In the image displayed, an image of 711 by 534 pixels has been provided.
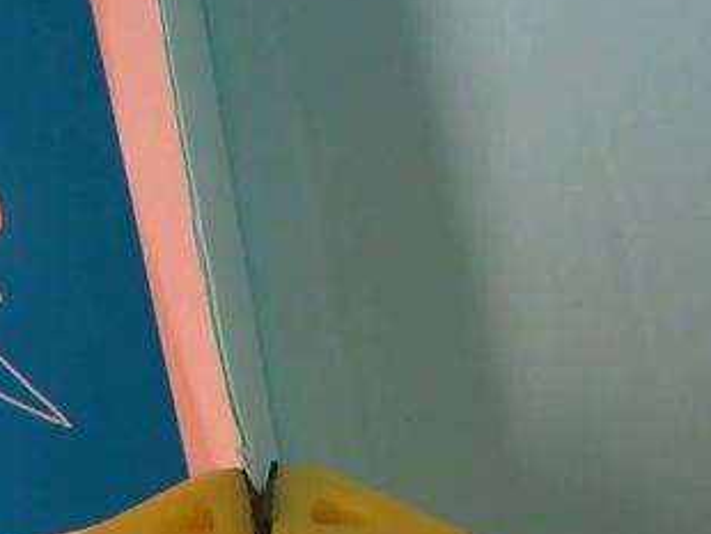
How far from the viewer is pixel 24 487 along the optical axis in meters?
0.505

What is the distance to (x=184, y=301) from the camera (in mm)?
506

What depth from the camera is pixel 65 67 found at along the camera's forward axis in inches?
18.43

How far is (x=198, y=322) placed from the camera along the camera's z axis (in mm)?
509

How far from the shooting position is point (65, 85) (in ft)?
1.542

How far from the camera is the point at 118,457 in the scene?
1.688 feet

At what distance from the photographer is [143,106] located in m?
0.481

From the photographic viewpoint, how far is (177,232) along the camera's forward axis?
0.498 metres

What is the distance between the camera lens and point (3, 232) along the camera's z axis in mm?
477
